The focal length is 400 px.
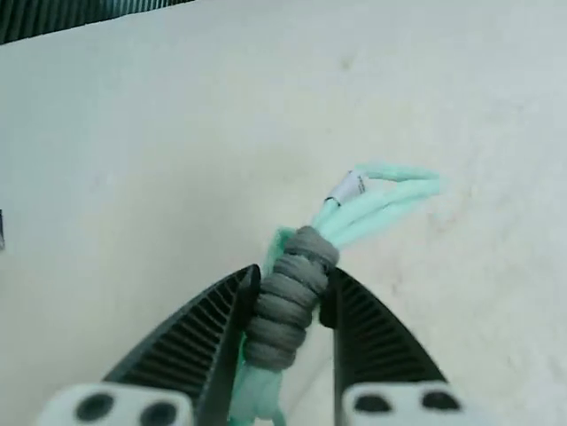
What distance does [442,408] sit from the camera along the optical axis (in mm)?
75

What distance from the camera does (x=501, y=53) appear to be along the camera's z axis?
1.044 ft

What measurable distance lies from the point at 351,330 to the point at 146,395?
0.051 m

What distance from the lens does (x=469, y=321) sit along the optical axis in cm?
29.2

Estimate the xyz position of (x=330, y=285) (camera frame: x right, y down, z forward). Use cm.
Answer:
(1.3, 2.4, 13.1)

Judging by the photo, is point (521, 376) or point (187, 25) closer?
point (521, 376)

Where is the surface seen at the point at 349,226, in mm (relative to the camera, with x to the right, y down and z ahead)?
(22, 5, 151)

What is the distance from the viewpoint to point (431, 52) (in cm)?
33.5

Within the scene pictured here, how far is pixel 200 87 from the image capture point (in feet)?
1.305

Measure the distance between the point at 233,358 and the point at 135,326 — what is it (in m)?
0.297

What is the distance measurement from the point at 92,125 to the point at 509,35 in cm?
40.7

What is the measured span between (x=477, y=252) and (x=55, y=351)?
0.394 metres

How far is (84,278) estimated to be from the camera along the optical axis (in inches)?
15.67

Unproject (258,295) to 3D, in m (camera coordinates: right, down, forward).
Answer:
(-0.011, 0.028, 0.134)

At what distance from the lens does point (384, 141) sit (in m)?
0.334

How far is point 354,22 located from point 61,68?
1.110 feet

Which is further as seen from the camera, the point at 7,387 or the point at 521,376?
the point at 7,387

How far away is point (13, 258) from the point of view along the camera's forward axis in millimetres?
430

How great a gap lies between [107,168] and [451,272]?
1.127 ft

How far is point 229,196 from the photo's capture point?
36.7 centimetres
